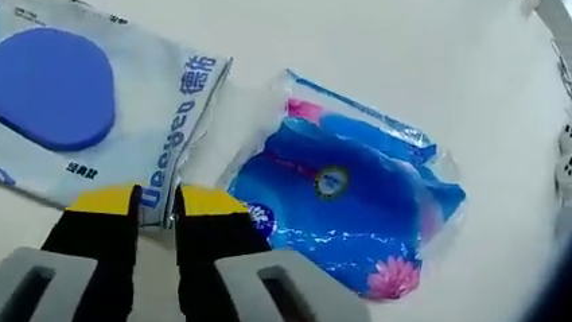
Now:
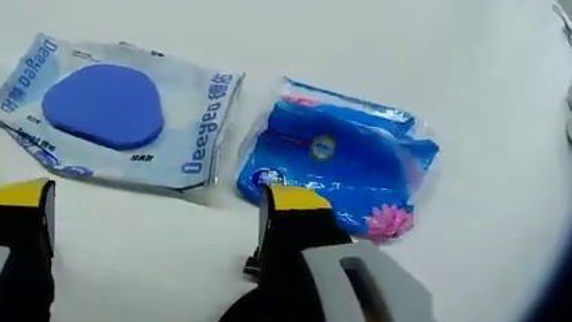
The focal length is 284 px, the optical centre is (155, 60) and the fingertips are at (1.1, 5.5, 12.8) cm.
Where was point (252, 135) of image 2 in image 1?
[241, 158]
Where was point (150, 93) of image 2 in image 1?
[102, 75]
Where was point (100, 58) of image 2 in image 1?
[46, 20]
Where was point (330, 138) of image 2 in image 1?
[341, 169]
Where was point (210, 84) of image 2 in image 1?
[185, 70]
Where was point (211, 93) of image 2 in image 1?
[185, 85]
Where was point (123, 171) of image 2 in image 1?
[54, 186]
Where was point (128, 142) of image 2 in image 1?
[66, 142]
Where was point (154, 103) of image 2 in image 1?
[105, 89]
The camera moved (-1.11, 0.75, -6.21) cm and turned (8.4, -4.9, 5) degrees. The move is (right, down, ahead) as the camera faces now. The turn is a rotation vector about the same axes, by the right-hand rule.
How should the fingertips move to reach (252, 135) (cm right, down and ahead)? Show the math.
Match in image 1: (241, 158)
Lens distortion: small
With the camera's turn undone = (241, 158) rotated by (-8.4, 4.9, -5) degrees = (286, 202)
Disparity in y = 202 - 135 = 67 px
Pixels from centre = 202 - 60 = 142 px
Depth = (focal length × move down - pixels from centre × move ahead) / disparity = (284 × 0.75 - 142 × (-6.21)) / 67 = (213 - (-881.82)) / 67 = 1094.82 / 67 = 16.3 cm
Right of the camera ≈ 6.0 cm
Down from the camera ≈ 4.6 cm
Offset = (right, down, depth) - fingertips = (6.0, 4.6, 16.3) - (1.1, 5.5, 12.8) = (4.9, -0.9, 3.5) cm
Is that point where the fingertips would close? no
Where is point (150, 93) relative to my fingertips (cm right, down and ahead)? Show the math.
Match in image 1: (102, 75)
Lens distortion: small
With the camera's turn undone = (102, 75) rotated by (-8.4, 4.9, -5) degrees = (129, 120)
Disparity in y = 120 - 93 = 27 px
Pixels from centre = 120 - 60 = 60 px
Depth = (focal length × move down - pixels from centre × move ahead) / disparity = (284 × 0.75 - 60 × (-6.21)) / 27 = (213 - (-372.6)) / 27 = 585.6 / 27 = 21.7 cm
Right of the camera = (x - centre x) × depth / focal length = (150 - 155) × 21.7 / 284 = -0.4 cm
Down from the camera = (y - centre y) × depth / focal length = (93 - 60) × 21.7 / 284 = 2.5 cm
Offset = (right, down, depth) - fingertips = (-0.4, 2.5, 21.7) - (1.1, 5.5, 12.8) = (-1.5, -3.0, 8.9) cm
Is that point where the fingertips would close? no
